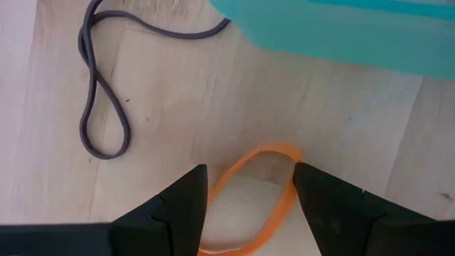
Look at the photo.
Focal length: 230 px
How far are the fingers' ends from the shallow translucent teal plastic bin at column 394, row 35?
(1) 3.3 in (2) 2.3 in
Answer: 1
